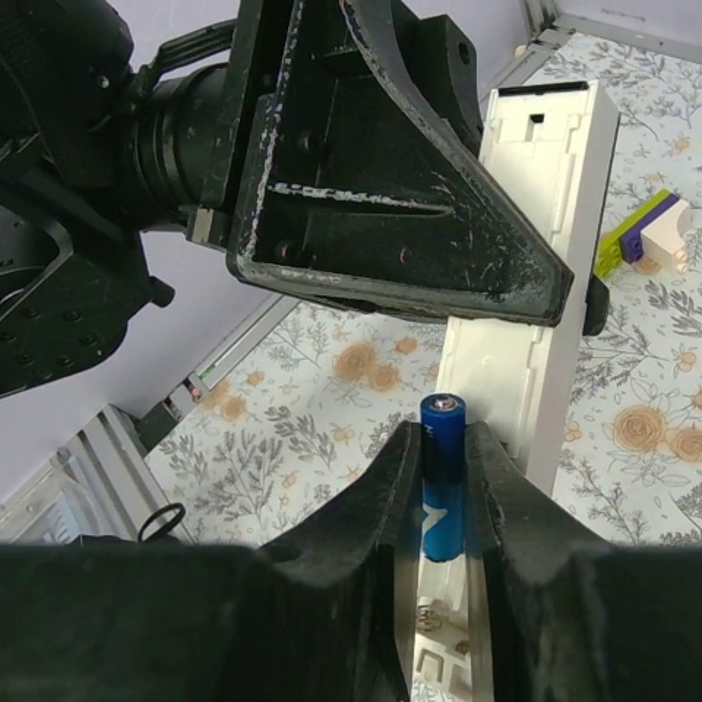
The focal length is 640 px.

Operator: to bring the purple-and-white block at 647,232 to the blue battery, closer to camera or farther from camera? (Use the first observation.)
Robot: closer
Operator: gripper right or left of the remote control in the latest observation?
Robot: left
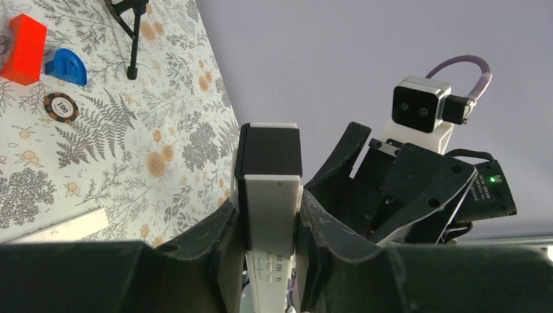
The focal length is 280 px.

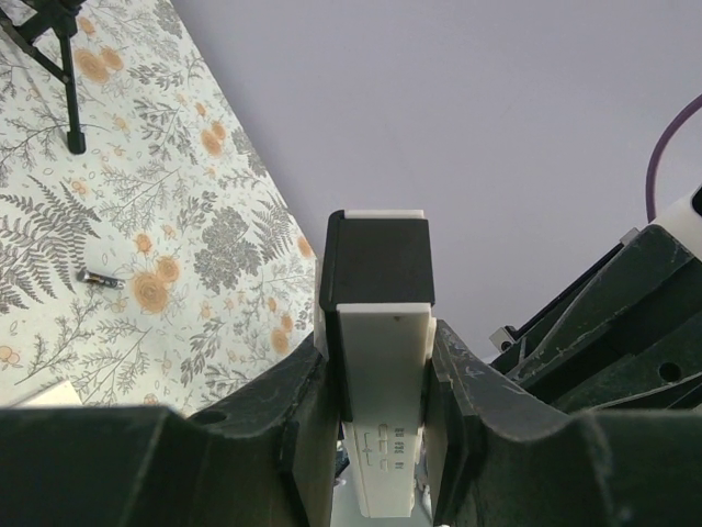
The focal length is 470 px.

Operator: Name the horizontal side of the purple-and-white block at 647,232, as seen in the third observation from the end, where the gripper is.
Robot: left
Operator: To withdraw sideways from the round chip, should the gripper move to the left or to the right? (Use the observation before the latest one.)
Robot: right
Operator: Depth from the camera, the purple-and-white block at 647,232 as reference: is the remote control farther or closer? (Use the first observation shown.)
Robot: closer
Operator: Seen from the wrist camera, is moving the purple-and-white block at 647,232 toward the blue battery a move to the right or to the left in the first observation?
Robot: left
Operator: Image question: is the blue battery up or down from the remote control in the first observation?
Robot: down
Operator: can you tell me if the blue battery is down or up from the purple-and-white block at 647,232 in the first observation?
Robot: down
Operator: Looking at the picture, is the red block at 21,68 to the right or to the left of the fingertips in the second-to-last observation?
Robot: left
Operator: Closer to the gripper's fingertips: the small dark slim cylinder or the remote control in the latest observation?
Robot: remote control
